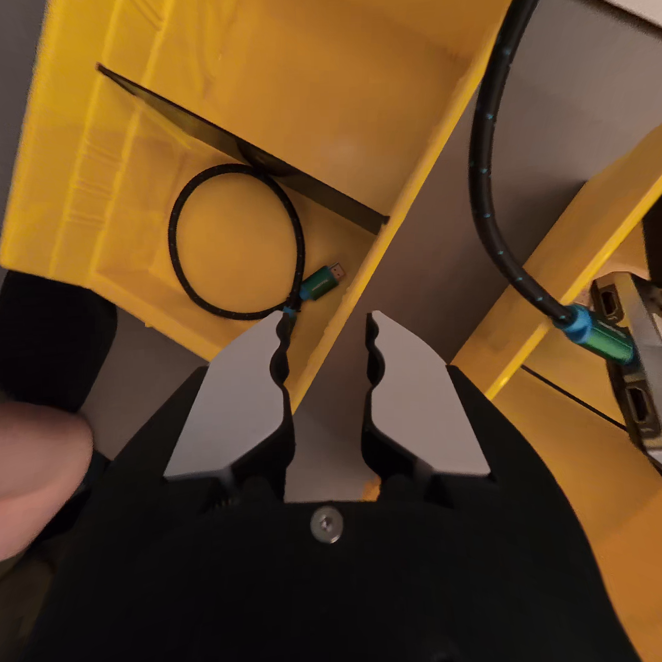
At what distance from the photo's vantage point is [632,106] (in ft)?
0.604

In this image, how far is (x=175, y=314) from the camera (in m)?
0.233

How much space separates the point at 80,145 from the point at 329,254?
179 mm

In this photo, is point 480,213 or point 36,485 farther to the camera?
point 36,485

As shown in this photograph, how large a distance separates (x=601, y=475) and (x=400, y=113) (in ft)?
1.071

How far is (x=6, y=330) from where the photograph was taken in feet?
0.981

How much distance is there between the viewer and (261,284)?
0.254 metres

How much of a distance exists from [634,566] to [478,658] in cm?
29.8

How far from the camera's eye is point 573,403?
22.0cm

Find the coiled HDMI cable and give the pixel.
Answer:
[236,240]

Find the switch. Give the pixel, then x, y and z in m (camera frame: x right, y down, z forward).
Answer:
(648, 359), at (0.133, 0.012, 0.116)

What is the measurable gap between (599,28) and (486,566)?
12.19 inches

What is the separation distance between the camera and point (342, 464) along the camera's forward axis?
270 millimetres

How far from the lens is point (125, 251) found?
24.2 centimetres

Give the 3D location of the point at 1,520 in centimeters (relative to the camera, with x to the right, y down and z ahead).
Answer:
(-29.6, 17.0, 24.9)

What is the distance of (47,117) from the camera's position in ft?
0.525

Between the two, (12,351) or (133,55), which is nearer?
(133,55)

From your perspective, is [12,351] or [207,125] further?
[12,351]

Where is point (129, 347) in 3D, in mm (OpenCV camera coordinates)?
(-214, 17, 294)
